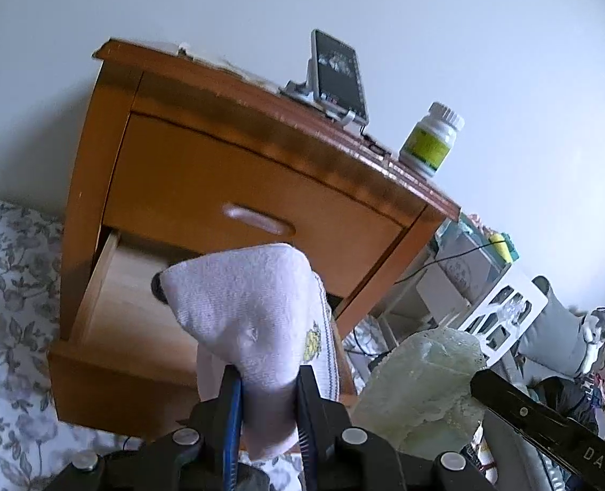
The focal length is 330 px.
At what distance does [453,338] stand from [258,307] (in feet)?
0.458

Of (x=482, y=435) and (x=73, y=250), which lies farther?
(x=482, y=435)

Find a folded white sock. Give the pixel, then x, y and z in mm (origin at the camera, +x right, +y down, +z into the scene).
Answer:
(255,303), at (-17, 21, 115)

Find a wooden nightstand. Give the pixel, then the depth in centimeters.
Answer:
(245, 180), 36.6 centimeters

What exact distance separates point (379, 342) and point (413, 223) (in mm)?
621

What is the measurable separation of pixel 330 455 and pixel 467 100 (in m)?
0.916

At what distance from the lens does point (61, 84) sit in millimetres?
509

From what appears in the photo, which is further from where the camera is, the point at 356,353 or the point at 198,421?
the point at 356,353

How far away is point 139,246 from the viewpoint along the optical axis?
0.493 m

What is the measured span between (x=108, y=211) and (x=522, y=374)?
1435 millimetres

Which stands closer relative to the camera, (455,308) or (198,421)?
(198,421)

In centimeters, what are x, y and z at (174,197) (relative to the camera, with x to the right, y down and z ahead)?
(-14.7, -5.8, 35.7)

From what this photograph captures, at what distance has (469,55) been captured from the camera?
66.4 centimetres

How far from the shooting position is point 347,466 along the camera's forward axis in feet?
0.216

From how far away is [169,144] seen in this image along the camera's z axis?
319 millimetres

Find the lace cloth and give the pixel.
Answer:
(421, 388)

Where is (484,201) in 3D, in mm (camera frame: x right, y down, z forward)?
(587, -157, 931)

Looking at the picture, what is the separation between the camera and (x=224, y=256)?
123 millimetres

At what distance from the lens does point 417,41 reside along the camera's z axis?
2.079 feet

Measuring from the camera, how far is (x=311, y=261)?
0.455 metres
